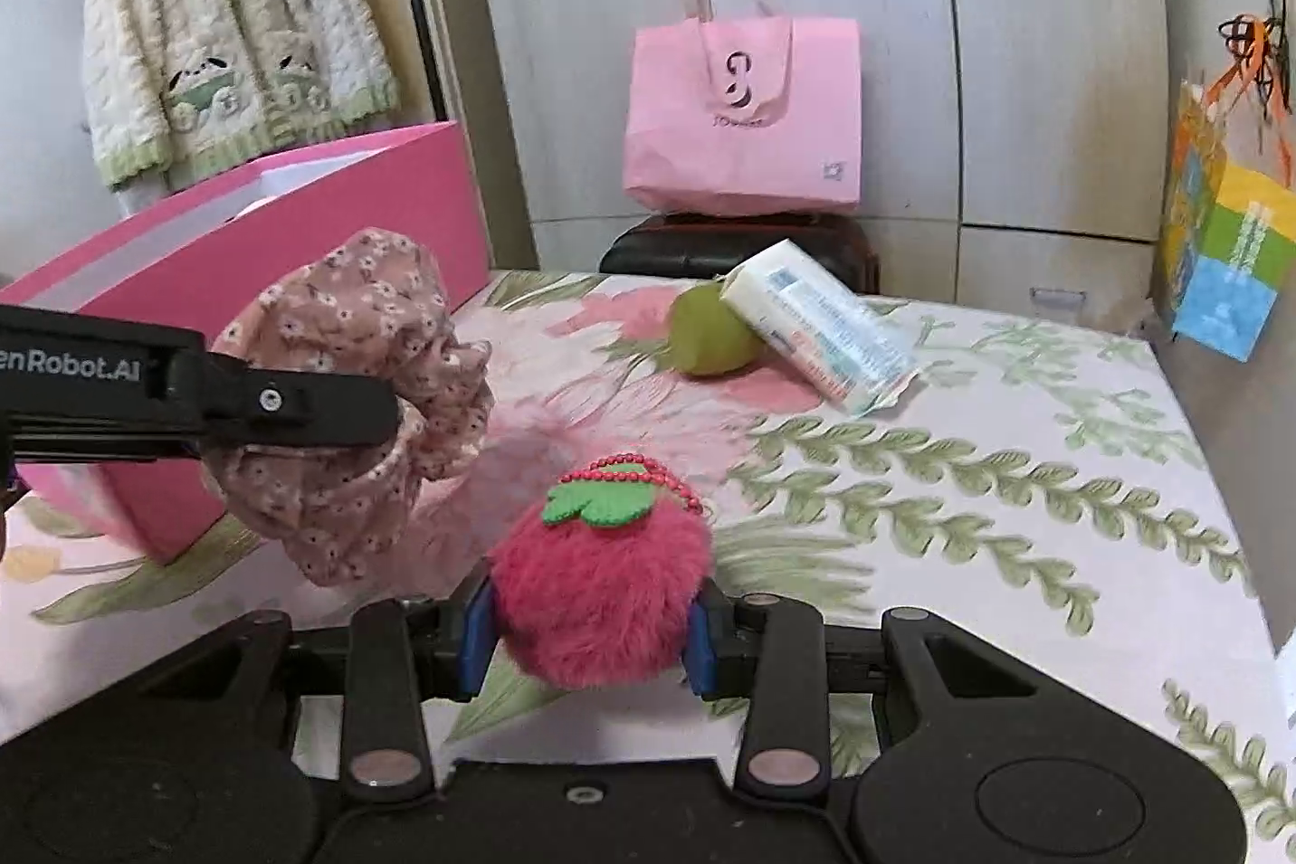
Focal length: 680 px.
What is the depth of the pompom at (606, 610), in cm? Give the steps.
Real size ≈ 3.0 cm
Opposite edges: (598, 526), (613, 683)
Size in the image = √((613 - 598)² + (683 - 526)²) = 158 px
Depth = focal length × real size / size in the image = 680 × 3.0 / 158 = 12.9 cm
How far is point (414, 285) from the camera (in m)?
0.182
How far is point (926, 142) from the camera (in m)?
0.812
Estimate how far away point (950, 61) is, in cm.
73.1
